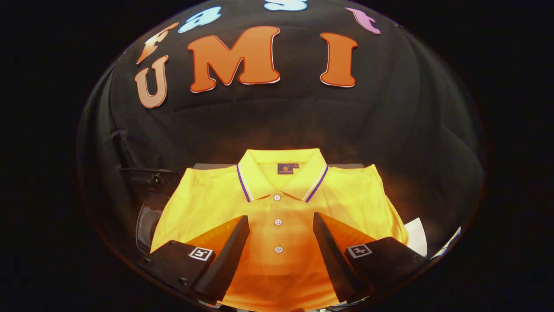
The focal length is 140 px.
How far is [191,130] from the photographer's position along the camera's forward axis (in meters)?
0.581

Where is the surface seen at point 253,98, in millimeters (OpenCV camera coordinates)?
(-113, -276, 513)

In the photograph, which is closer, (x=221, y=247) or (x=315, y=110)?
(x=221, y=247)

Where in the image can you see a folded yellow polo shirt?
[277, 203]

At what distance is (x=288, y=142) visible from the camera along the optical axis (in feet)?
2.130

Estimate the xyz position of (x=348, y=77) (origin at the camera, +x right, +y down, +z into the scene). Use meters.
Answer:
(0.287, -0.391, 0.441)

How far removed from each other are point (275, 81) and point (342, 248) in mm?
580

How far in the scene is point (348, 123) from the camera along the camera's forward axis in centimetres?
58.6

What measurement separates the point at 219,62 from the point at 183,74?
0.639 feet

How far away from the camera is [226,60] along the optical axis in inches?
15.27

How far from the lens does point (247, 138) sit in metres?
0.628

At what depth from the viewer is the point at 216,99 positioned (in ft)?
1.645

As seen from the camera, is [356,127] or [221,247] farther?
[356,127]

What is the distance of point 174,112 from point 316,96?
680 mm

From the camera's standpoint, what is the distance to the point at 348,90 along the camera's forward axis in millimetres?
485

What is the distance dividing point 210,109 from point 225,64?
9.49 inches

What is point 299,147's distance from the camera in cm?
66.4

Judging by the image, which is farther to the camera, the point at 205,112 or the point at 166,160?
the point at 166,160
